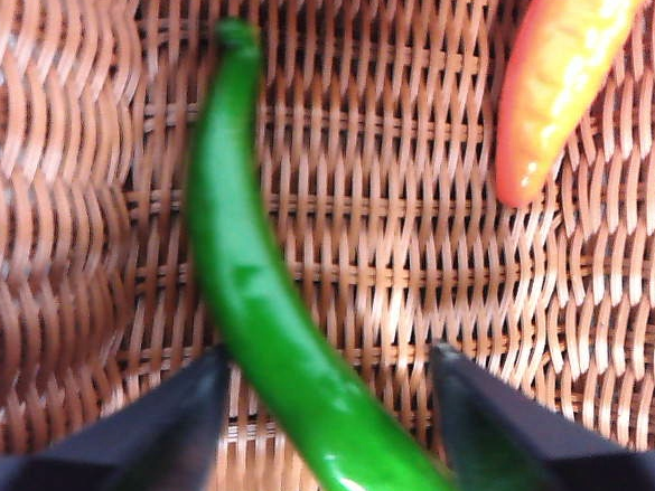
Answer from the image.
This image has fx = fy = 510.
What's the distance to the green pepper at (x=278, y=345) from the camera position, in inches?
4.7in
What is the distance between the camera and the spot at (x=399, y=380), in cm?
15.6cm
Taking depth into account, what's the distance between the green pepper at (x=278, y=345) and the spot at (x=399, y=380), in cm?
5.3cm
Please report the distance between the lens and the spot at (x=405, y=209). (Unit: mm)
156mm
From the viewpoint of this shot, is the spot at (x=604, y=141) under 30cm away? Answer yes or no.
Yes
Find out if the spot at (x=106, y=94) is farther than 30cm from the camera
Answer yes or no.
No
